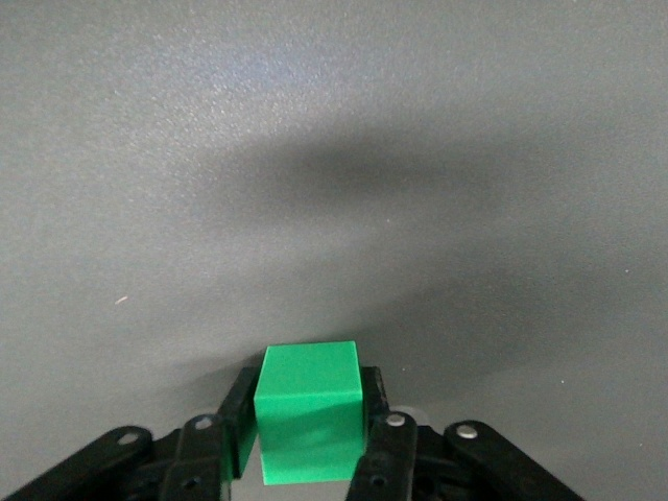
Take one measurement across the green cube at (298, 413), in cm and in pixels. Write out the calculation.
Physical size ≈ 3.5 cm
Edge pixels: (255, 417), (363, 409)
Size in pixels = √((363 - 255)² + (417 - 409)²) = 108 px
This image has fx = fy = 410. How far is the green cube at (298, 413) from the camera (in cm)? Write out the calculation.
Depth = focal length · physical size / size in pixels = 410 · 3.5 / 108 = 13.3 cm
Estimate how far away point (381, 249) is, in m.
0.15
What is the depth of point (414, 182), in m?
0.14
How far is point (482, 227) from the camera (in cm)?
14.8
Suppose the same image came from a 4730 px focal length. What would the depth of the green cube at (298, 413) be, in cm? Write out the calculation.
Depth = focal length · physical size / size in pixels = 4730 · 3.5 / 108 = 153.3 cm
